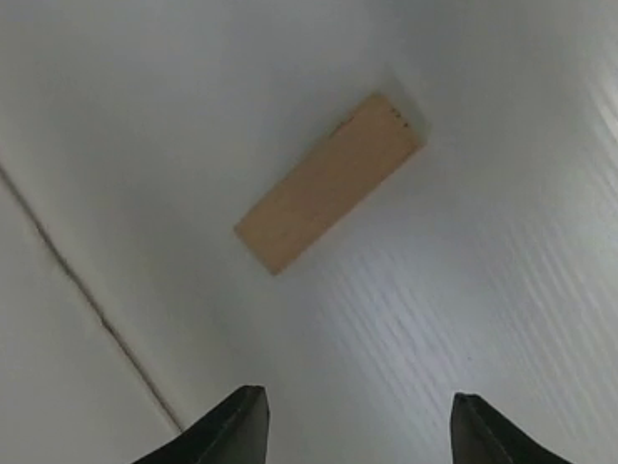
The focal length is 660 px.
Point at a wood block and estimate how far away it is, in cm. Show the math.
Location: (374, 142)
Edges: (254, 251), (401, 115)
Apparent size = sqrt((401 - 254)**2 + (251 - 115)**2) = 200 px
Physical size ~ 7.4 cm
Depth = focal length * physical size / apparent size = 660 * 7.4 / 200 = 24.4 cm
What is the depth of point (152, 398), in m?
0.30
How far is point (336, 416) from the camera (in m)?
0.28
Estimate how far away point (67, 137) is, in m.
0.27
